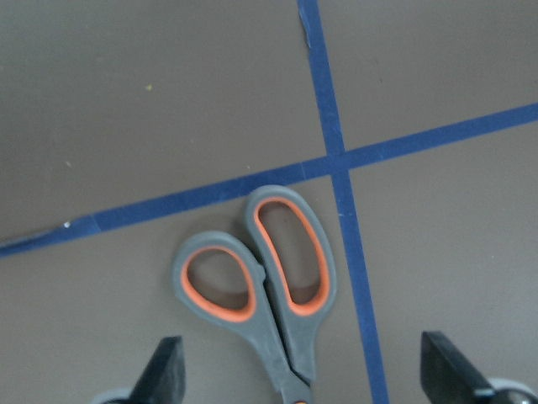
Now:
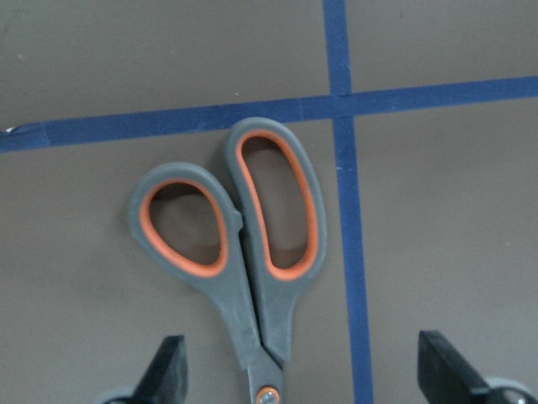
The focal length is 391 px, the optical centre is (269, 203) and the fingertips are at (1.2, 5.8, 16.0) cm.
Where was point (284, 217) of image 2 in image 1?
[299, 262]
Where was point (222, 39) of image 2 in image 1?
[231, 123]
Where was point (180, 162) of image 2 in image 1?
[208, 231]
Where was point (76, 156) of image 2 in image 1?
[122, 238]
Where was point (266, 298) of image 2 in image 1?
[290, 332]
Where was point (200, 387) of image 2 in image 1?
out of view
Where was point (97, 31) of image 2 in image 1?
[128, 132]
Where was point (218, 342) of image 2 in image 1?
[254, 371]
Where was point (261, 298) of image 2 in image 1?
[286, 332]
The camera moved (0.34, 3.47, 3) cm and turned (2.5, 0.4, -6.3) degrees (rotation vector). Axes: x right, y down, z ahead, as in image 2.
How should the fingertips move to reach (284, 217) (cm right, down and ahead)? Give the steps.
Match in image 1: (299, 262)
Lens distortion: small
With the camera's turn undone = (299, 262) rotated by (-2.5, -0.4, 6.3) degrees = (289, 282)
Parallax in y = 282 - 217 = 65 px
Pixels from centre = 282 - 203 = 79 px
Depth = (focal length · move down - pixels from centre · move ahead) / parallax = (391 · 3.47 - 79 · 3) / 65 = (1356.77 - 237) / 65 = 1119.77 / 65 = 17.2 cm
Right of the camera = (x - centre x) · depth / focal length = (284 - 269) · 17.2 / 391 = 0.7 cm
Down from the camera = (y - centre y) · depth / focal length = (217 - 203) · 17.2 / 391 = 0.6 cm
Offset = (right, down, depth) - fingertips = (0.7, 0.6, 17.2) - (1.2, 5.8, 16.0) = (-0.5, -5.2, 1.2) cm
Would closing now pinch that exact spot? no
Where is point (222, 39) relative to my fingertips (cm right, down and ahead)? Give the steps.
Match in image 1: (231, 123)
Lens distortion: small
With the camera's turn undone = (231, 123) rotated by (-2.5, -0.4, 6.3) degrees = (237, 137)
Parallax in y = 137 - 39 = 98 px
Pixels from centre = 137 - 203 = -66 px
Depth = (focal length · move down - pixels from centre · move ahead) / parallax = (391 · 3.47 - (-66) · 3) / 98 = (1356.77 - (-198)) / 98 = 1554.77 / 98 = 15.9 cm
Right of the camera = (x - centre x) · depth / focal length = (222 - 269) · 15.9 / 391 = -1.9 cm
Down from the camera = (y - centre y) · depth / focal length = (39 - 203) · 15.9 / 391 = -6.7 cm
Offset = (right, down, depth) - fingertips = (-1.9, -6.7, 15.9) - (1.2, 5.8, 16.0) = (-3.1, -12.5, -0.1) cm
Would closing now pinch that exact spot? no
